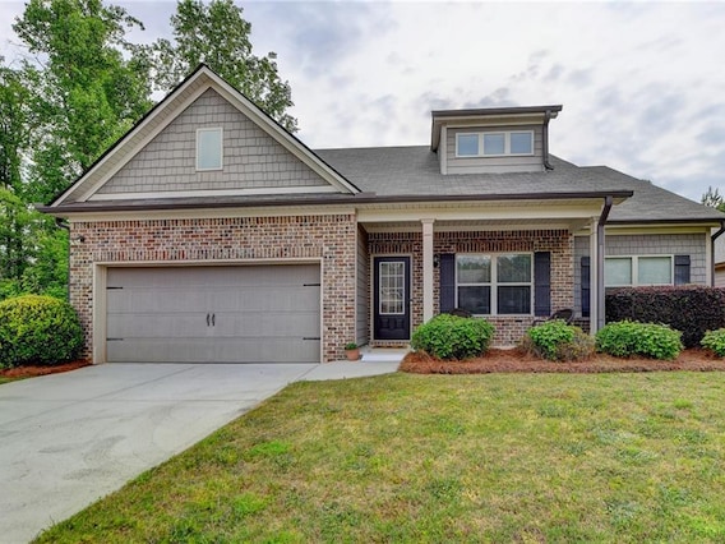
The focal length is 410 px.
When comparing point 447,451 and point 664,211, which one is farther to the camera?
point 664,211

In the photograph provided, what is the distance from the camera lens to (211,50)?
18.3 meters

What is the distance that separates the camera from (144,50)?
59.1 ft

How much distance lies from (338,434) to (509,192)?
6.06 metres

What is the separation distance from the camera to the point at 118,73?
15.5 m

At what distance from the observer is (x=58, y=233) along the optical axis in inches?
527

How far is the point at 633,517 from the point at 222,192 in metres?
8.54

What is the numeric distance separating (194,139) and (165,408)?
6060 millimetres

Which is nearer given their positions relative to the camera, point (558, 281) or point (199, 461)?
point (199, 461)

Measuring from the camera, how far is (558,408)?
432 cm

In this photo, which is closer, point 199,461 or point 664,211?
point 199,461

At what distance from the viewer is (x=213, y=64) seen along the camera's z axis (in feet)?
59.8

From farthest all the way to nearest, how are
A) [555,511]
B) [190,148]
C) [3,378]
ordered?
1. [190,148]
2. [3,378]
3. [555,511]

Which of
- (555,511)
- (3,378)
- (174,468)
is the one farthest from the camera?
(3,378)

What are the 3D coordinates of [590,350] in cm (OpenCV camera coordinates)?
(391, 134, 686)

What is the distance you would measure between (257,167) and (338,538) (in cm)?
778

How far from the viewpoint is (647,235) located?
31.9 ft

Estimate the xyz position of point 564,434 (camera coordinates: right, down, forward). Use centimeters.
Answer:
(181, 146, 359)

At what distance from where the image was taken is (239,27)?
18.6 m

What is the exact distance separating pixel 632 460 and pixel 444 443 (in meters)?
1.43

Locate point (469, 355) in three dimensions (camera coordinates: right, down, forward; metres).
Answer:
(1.89, 1.48, 7.18)

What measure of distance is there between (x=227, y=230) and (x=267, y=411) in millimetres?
4846

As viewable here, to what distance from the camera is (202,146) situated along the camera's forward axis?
354 inches
